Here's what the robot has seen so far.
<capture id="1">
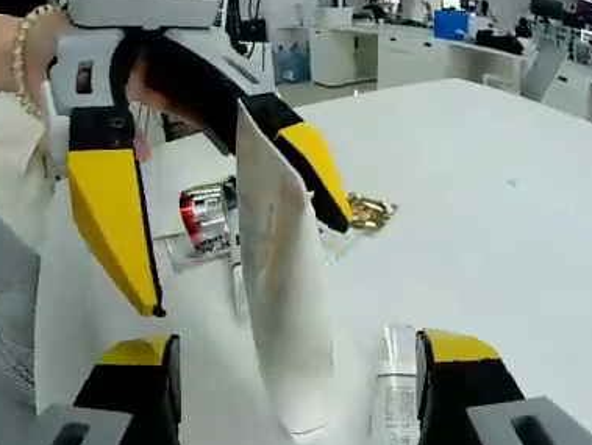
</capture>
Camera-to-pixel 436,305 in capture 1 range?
25.6 centimetres
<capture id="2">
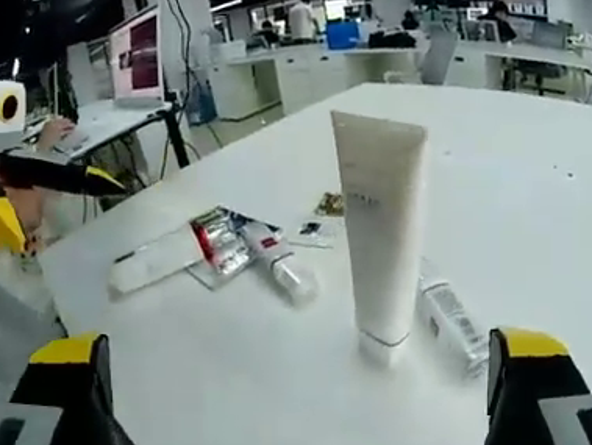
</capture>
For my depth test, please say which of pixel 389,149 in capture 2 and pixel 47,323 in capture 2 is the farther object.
pixel 47,323 in capture 2
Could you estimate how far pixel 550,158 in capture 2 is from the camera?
45.5 centimetres
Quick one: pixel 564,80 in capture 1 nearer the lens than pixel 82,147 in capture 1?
no
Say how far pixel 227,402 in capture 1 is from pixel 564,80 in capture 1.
231.3 centimetres
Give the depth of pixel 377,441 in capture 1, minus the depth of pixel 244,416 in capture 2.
-7.1 centimetres
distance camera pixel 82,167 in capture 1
8.3 centimetres
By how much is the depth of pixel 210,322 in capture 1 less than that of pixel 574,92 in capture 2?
200.7 centimetres
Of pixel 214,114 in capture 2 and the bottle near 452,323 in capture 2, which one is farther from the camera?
pixel 214,114 in capture 2
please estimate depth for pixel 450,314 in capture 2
23.1 centimetres
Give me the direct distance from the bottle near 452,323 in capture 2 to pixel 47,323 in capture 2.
42.8 centimetres
